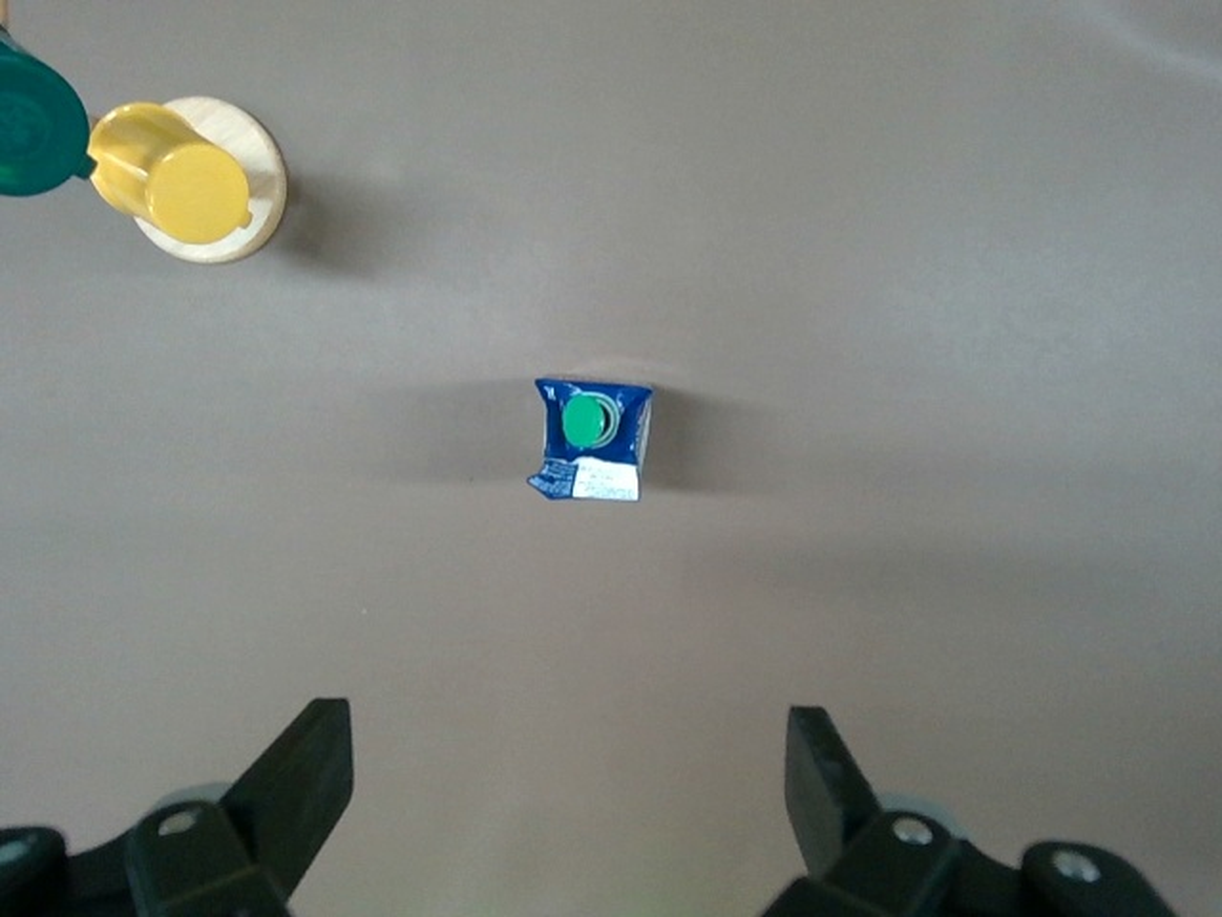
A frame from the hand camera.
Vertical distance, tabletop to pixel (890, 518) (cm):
0.0
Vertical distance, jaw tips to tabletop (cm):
47.9
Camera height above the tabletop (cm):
63.3
